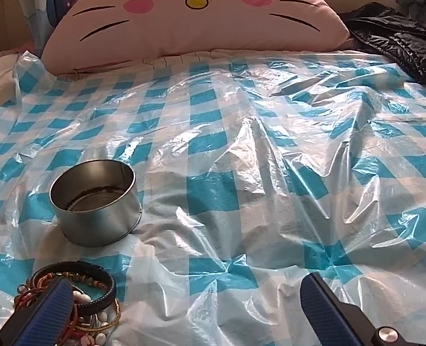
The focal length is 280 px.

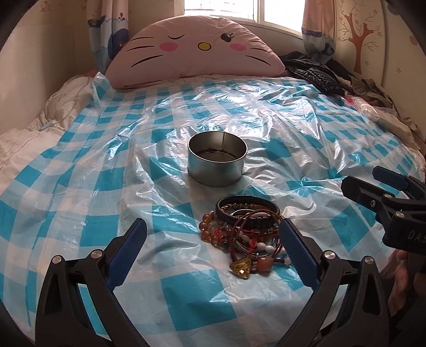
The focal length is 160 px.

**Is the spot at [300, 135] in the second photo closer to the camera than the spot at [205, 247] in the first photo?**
no

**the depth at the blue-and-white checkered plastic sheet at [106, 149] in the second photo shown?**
0.313 m

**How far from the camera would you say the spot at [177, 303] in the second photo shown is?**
0.109 m

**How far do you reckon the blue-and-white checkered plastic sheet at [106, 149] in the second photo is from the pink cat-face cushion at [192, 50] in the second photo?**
0.738 m

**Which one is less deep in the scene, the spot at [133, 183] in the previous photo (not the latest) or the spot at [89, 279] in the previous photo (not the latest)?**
the spot at [89, 279] in the previous photo (not the latest)

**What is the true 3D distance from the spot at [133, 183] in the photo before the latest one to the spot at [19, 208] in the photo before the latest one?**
0.157 m

